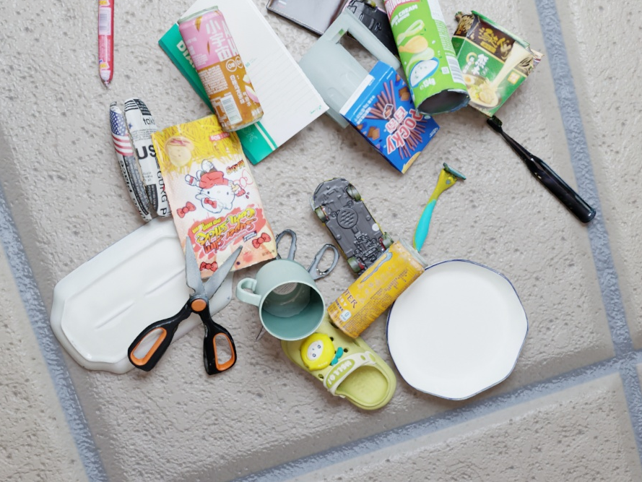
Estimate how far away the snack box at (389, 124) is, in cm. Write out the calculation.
Edges: (359, 84), (424, 147)
Real size ≈ 12.0 cm
Size in the image = √((424 − 359)² + (147 − 84)²) = 91 px
Focal length ≈ 660 px
Depth = focal length × real size ÷ size in the image = 660 × 12.0 ÷ 91 = 87.0 cm
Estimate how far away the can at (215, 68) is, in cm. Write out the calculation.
Edges: (196, 12), (245, 127)
Real size ≈ 15.7 cm
Size in the image = √((245 − 196)² + (127 − 12)²) = 125 px
Depth = focal length × real size ÷ size in the image = 660 × 15.7 ÷ 125 = 82.9 cm
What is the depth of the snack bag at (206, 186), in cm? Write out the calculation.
Edges: (188, 121), (237, 270)
Real size ≈ 20.9 cm
Size in the image = √((237 − 188)² + (270 − 121)²) = 157 px
Depth = focal length × real size ÷ size in the image = 660 × 20.9 ÷ 157 = 87.9 cm
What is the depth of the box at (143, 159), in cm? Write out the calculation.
Edges: (127, 99), (149, 220)
Real size ≈ 16.2 cm
Size in the image = √((149 − 127)² + (220 − 99)²) = 123 px
Depth = focal length × real size ÷ size in the image = 660 × 16.2 ÷ 123 = 86.9 cm
